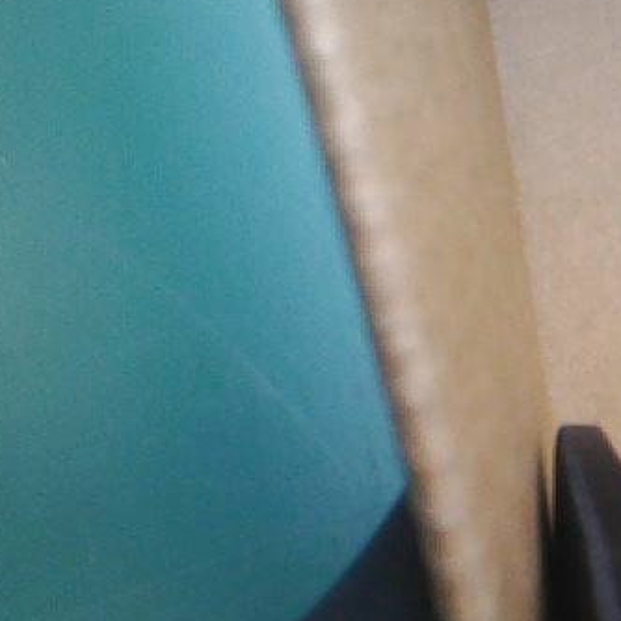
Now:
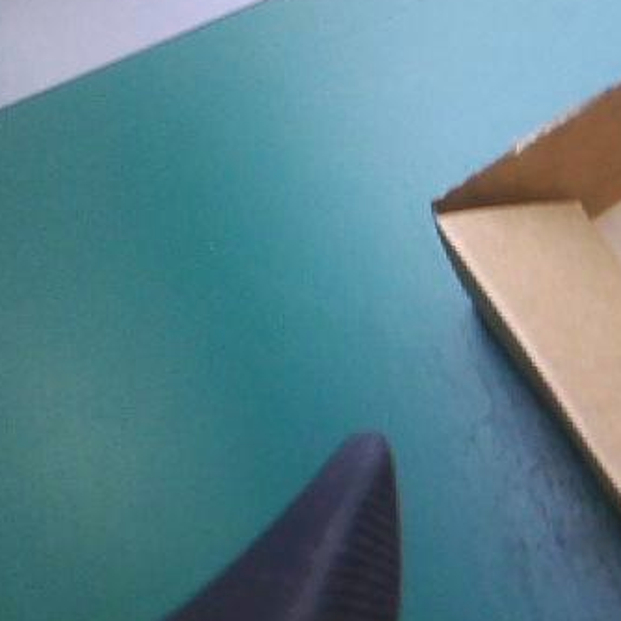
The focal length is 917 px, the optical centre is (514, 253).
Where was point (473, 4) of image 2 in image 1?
out of view
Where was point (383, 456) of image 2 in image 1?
on the gripper
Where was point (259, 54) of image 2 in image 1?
out of view
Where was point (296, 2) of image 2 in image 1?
out of view
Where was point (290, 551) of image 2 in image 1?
on the gripper
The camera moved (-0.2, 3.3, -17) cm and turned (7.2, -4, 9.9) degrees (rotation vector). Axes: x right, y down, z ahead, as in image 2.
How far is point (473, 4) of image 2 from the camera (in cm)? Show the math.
Same point in image 1: out of view, so can't triangulate
Depth by eye ≈ 60.3 cm
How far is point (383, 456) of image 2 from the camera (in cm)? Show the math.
Same point in image 1: it moves with the camera, so can't triangulate
Depth by eye ≈ 10.7 cm
